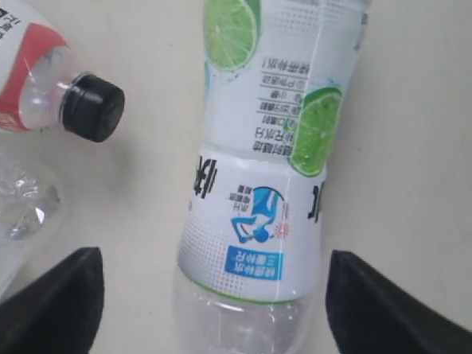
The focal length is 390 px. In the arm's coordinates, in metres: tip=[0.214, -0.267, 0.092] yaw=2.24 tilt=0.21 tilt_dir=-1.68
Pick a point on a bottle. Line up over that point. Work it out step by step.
Bottle: at (269, 158)
Spot straight below the gripper: (235, 228)
Error right in the image: about 0.013 m
Error up in the image: about 0.029 m
Image right, in the arm's axes = (cos(yaw), sin(yaw)) = (cos(2.24), sin(2.24)) = (-0.620, 0.784)
Image up, in the arm's axes = (-sin(yaw), cos(yaw)) = (-0.784, -0.620)
Move = error right * image right + error up * image up = 0.013 * (-0.620, 0.784) + 0.029 * (-0.784, -0.620) = (-0.031, -0.008) m
Target = tip + move = (0.214, -0.267) + (-0.031, -0.008) = (0.183, -0.275) m
Length of the move = sqrt((-0.031)^2 + (-0.008)^2) = 0.032 m
Lined up before the move (within 0.02 m)? 0.032 >= 0.02, so no
